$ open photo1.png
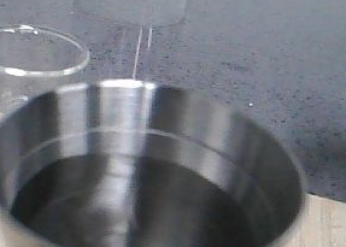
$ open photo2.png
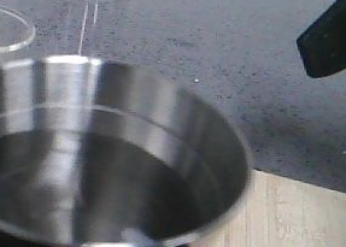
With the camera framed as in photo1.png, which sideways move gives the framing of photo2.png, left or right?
right
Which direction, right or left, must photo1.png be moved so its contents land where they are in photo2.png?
left
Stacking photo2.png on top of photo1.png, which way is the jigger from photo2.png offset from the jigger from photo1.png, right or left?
left
